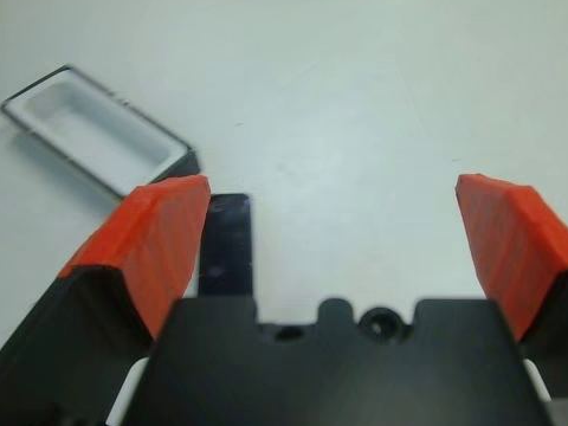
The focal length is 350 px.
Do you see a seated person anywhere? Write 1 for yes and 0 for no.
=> 0
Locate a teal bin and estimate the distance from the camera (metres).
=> I don't see the teal bin anywhere in the frame.
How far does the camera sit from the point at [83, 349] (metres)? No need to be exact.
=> It's 0.07 m away.
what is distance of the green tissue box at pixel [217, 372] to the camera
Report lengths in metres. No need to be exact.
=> I can't spot any green tissue box.
